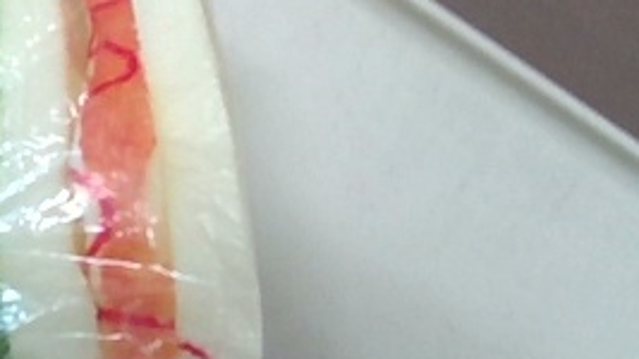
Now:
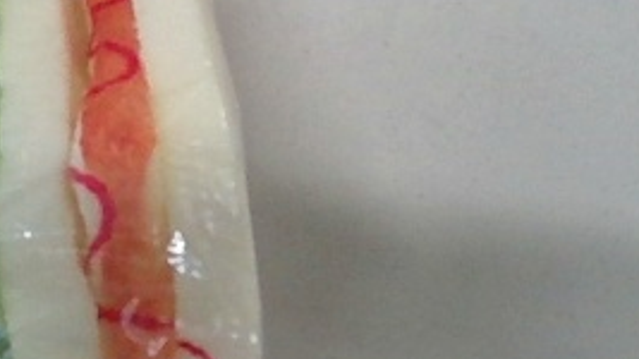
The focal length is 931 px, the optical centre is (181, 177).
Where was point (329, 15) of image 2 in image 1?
[403, 208]
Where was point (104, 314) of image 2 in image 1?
moved
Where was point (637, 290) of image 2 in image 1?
out of view
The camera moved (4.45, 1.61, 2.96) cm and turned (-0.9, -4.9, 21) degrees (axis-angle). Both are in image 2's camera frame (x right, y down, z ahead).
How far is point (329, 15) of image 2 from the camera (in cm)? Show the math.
Match in image 1: (403, 208)
Lens distortion: small
Corrected for the turn = (403, 208) rotated by (0.9, 4.9, -21) degrees = (481, 96)
Shift in x = 481 - 329 = 152 px
Pixels from centre = 481 - 181 = 300 px
Depth = (focal length * move right - pixels from centre * move ahead) / shift = (931 * 4.45 - 300 * 2.96) / 152 = (4142.95 - 888) / 152 = 3254.95 / 152 = 21.4 cm
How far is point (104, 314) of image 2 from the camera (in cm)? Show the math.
Match in image 1: it moved, so can't triangulate
Estimated depth: about 11.0 cm
